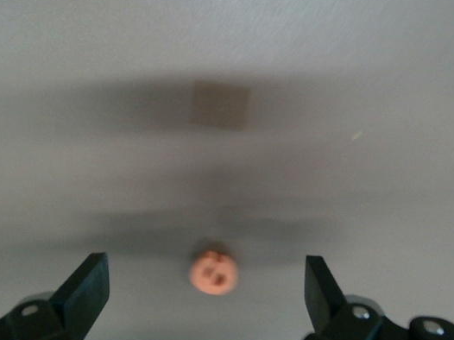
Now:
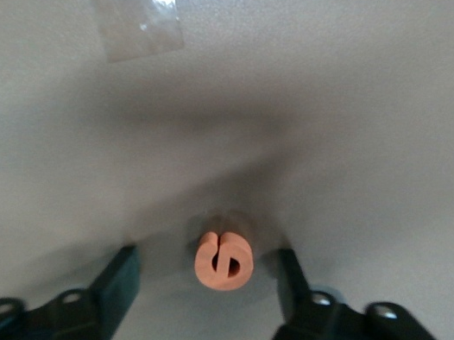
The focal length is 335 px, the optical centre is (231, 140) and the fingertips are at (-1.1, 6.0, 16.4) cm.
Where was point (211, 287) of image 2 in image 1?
[200, 289]
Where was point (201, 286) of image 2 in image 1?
[190, 284]
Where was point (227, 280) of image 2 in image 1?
[213, 286]
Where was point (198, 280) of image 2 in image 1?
[189, 279]
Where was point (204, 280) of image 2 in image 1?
[196, 282]
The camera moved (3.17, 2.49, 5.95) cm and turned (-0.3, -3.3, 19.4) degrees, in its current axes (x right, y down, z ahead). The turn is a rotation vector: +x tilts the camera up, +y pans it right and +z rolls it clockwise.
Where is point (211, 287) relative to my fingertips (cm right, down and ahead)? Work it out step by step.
Same point in image 1: (200, 289)
Lens distortion: small
With the camera's turn undone = (200, 289) rotated by (0.3, 3.3, -19.4) degrees = (270, 286)
Disparity in x = 270 - 211 = 59 px
Pixels from centre = 270 - 231 = 39 px
Depth = (focal length * move right - pixels from centre * move ahead) / disparity = (335 * 3.17 - 39 * 5.95) / 59 = (1061.95 - 232.05) / 59 = 829.9 / 59 = 14.1 cm
Right of the camera = (x - centre x) * depth / focal length = (211 - 231) * 14.1 / 335 = -0.8 cm
Down from the camera = (y - centre y) * depth / focal length = (287 - 140) * 14.1 / 335 = 6.2 cm
From the fingertips = (right, down, depth) - fingertips = (-0.8, 6.2, 14.1) - (-1.1, 6.0, 16.4) = (0.3, 0.2, -2.3) cm
Between the fingers? yes
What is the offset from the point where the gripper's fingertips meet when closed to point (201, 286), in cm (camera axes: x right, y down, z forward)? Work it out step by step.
Same point in image 1: (190, 284)
Lens distortion: small
With the camera's turn undone = (190, 284) rotated by (0.3, 3.3, -19.4) degrees = (259, 284)
Disparity in x = 259 - 201 = 58 px
Pixels from centre = 259 - 231 = 28 px
Depth = (focal length * move right - pixels from centre * move ahead) / disparity = (335 * 3.17 - 28 * 5.95) / 58 = (1061.95 - 166.6) / 58 = 895.35 / 58 = 15.4 cm
Right of the camera = (x - centre x) * depth / focal length = (201 - 231) * 15.4 / 335 = -1.4 cm
Down from the camera = (y - centre y) * depth / focal length = (286 - 140) * 15.4 / 335 = 6.7 cm
From the fingertips = (right, down, depth) - fingertips = (-1.4, 6.7, 15.4) - (-1.1, 6.0, 16.4) = (-0.3, 0.7, -1.0) cm
Between the fingers? yes
